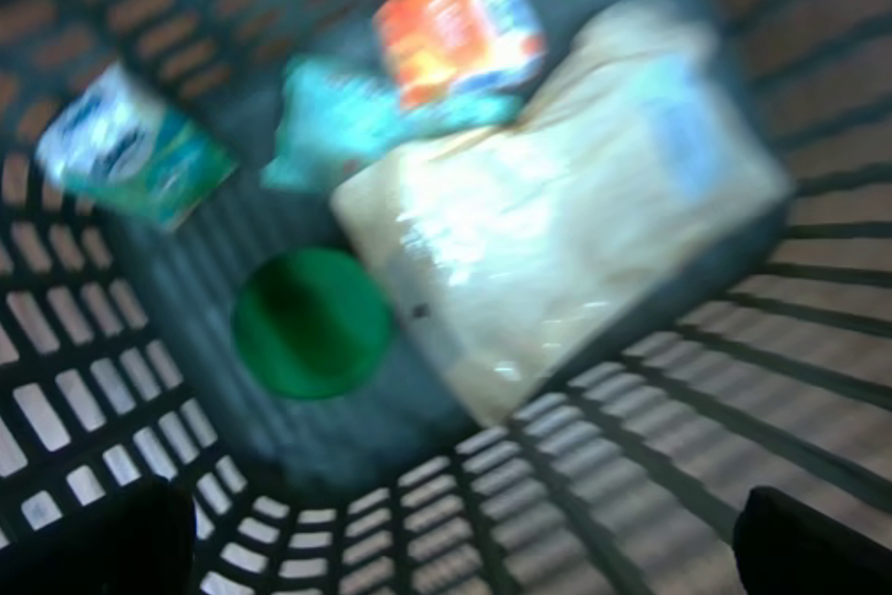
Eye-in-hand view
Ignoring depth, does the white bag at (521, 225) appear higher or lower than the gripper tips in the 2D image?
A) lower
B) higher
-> B)
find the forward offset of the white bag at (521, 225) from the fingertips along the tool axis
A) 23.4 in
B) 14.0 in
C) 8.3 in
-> C)
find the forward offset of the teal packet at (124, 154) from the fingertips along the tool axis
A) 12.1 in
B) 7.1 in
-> B)
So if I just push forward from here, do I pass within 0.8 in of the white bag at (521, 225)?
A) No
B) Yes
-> A)
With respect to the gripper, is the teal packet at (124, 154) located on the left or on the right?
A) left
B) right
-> A)
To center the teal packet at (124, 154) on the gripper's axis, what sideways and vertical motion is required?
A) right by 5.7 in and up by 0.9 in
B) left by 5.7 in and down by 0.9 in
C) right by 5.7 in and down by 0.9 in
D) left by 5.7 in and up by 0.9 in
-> D)
